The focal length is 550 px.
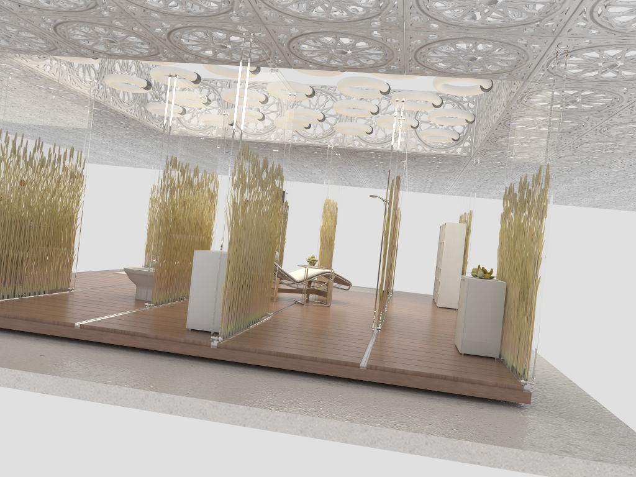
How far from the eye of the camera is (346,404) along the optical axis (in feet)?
12.5

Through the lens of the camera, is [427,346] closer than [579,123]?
Yes

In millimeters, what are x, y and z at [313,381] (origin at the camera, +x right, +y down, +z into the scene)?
(-36, 1121, 4314)

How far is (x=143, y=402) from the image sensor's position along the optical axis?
365 cm

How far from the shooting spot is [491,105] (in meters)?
8.33

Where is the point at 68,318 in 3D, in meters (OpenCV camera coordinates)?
(-2.26, 0.72, 4.99)

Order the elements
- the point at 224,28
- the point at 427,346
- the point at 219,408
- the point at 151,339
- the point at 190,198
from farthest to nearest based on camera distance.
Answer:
1. the point at 190,198
2. the point at 427,346
3. the point at 224,28
4. the point at 151,339
5. the point at 219,408

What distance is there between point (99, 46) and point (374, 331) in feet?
15.0

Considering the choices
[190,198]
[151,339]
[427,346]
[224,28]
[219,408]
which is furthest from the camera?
[190,198]

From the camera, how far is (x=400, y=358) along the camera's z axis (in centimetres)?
474

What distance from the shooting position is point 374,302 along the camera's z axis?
912 centimetres

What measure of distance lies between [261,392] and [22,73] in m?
4.08

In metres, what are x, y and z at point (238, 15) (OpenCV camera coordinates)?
(-0.68, -1.92, 4.75)

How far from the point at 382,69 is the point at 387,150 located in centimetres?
489

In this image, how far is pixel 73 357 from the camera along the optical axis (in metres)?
4.29

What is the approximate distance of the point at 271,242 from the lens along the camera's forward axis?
5.99 meters

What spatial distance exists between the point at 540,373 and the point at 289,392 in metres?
2.94

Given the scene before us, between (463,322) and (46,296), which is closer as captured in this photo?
(463,322)

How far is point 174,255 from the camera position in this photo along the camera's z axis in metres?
6.55

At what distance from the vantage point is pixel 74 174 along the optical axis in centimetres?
651

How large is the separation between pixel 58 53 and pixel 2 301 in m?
2.94

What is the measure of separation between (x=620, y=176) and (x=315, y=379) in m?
9.05

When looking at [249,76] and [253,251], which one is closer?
[249,76]
